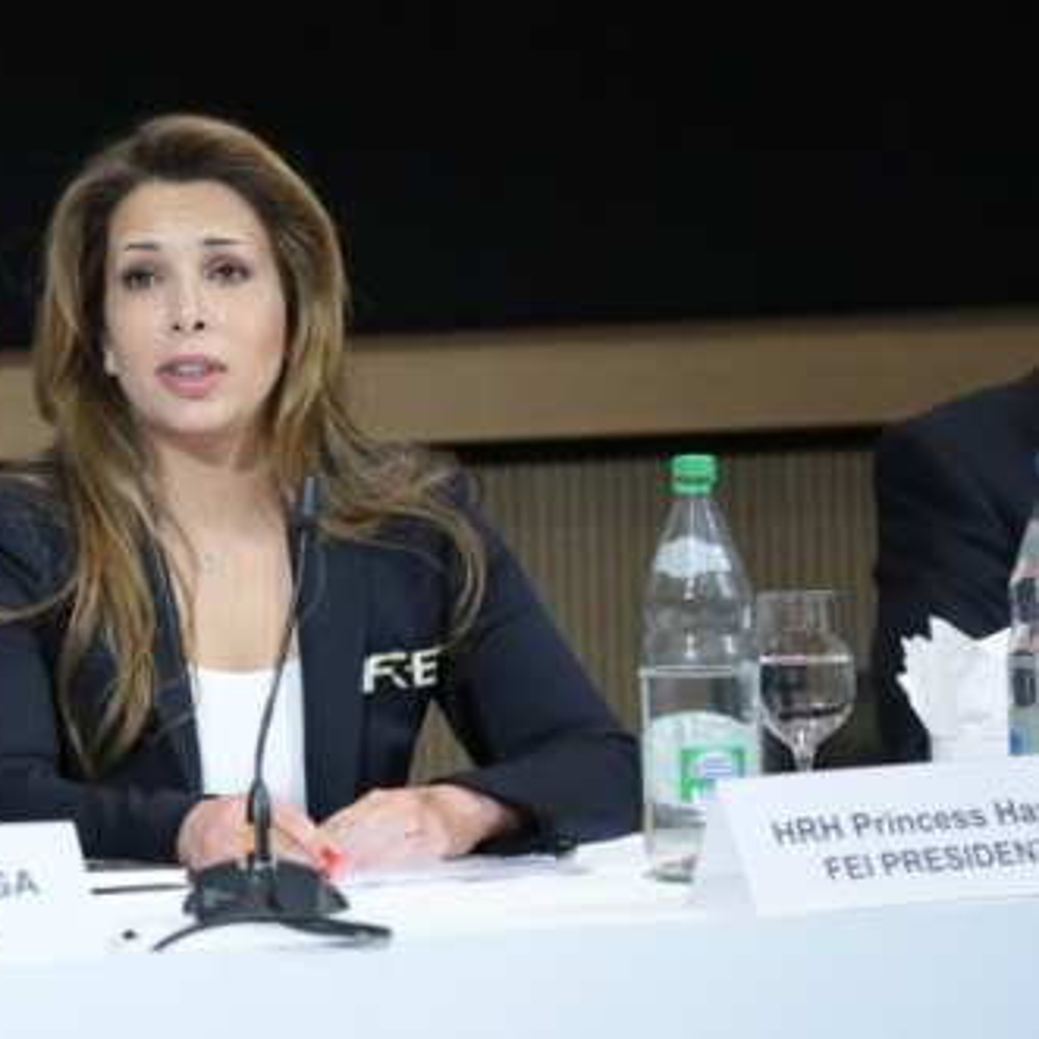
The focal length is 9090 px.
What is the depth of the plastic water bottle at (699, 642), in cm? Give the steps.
Edges: (675, 454), (686, 881)
Real size across the line of sight ≈ 28.3 cm
Size in pixels = √((686 − 675)² + (881 − 454)²) = 427 px
Distance = focal length × real size ÷ size in pixels = 9090 × 28.3 ÷ 427 = 602.5 cm
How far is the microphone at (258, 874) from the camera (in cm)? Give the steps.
Edges: (306, 473), (324, 935)
Real size across the line of sight ≈ 28.7 cm
Size in pixels = √((324 − 306)² + (935 − 473)²) = 462 px
Distance = focal length × real size ÷ size in pixels = 9090 × 28.7 ÷ 462 = 564.7 cm
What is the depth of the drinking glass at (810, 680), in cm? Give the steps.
Edges: (796, 589), (810, 770)
Real size across the line of sight ≈ 11.9 cm
Size in pixels = √((810 − 796)² + (770 − 589)²) = 182 px
Distance = focal length × real size ÷ size in pixels = 9090 × 11.9 ÷ 182 = 594.3 cm
